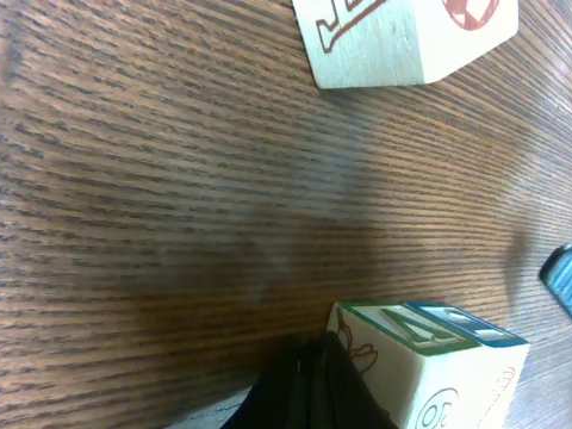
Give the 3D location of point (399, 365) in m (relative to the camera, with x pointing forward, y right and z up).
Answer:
(0.084, 0.025, -0.033)

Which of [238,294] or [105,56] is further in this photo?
[238,294]

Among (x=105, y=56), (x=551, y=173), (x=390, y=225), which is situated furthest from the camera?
(x=551, y=173)

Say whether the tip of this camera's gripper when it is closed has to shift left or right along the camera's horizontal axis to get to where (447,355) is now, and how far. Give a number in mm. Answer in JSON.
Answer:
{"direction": "right", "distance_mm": 31}

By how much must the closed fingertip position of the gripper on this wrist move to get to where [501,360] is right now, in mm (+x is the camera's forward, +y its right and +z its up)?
(5, 53, -6)

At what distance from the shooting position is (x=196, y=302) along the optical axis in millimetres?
80

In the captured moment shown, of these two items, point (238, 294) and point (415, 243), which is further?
point (415, 243)

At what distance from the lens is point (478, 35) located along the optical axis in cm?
6.4

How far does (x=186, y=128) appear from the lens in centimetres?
7.1

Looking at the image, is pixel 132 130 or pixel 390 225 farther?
pixel 390 225

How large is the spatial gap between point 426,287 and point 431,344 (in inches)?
1.71

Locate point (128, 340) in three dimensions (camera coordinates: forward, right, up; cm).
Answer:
(7.4, -2.9, -2.4)

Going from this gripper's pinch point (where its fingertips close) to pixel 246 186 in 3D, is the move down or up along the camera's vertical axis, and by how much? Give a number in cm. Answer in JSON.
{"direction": "up", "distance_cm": 4.0}

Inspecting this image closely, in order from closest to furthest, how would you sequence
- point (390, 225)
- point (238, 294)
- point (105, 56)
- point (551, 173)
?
point (105, 56), point (238, 294), point (390, 225), point (551, 173)

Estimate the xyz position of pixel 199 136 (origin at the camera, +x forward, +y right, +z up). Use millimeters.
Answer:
(73, -16, 14)

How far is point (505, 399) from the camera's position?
11.0 centimetres

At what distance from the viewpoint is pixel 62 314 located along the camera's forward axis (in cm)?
6.7

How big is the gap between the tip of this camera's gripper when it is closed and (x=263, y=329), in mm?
13

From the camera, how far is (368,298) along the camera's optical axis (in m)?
0.112

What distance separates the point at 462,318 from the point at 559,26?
0.396 feet

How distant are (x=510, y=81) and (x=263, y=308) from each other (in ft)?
0.378

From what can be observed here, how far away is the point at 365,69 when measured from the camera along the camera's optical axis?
6.9cm

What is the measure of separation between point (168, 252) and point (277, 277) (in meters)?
0.027

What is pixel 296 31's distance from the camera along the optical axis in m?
0.079

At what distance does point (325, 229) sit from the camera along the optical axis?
9.6 cm

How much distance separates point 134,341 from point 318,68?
65mm

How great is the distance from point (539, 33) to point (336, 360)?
0.457 feet
